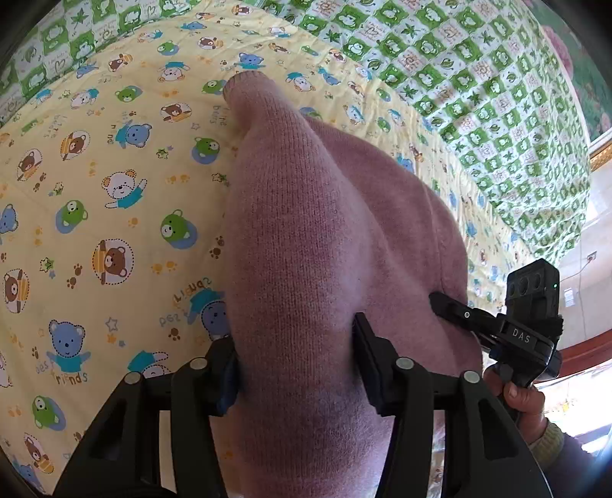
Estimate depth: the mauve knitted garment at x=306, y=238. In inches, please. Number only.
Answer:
3.9
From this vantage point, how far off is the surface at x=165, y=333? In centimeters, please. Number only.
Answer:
12.0
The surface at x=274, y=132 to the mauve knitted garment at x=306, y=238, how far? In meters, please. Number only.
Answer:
0.069
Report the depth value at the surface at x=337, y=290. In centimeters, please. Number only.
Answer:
10.0
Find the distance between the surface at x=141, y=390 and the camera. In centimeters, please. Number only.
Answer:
5.3
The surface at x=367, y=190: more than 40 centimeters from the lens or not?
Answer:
Nope.
